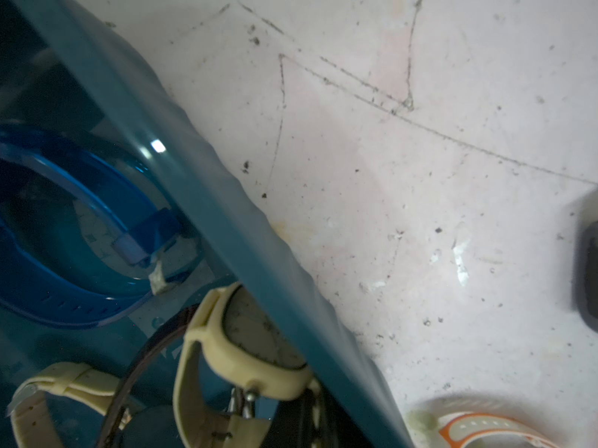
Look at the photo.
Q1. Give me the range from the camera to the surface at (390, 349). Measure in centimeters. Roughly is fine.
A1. 12

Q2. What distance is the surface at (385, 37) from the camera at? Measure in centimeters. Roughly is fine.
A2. 9

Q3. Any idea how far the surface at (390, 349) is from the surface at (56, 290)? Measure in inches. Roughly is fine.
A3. 6

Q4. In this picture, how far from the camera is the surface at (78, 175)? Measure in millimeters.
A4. 87

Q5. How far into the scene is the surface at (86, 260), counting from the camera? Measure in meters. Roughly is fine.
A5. 0.12

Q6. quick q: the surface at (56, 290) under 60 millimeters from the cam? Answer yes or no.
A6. no

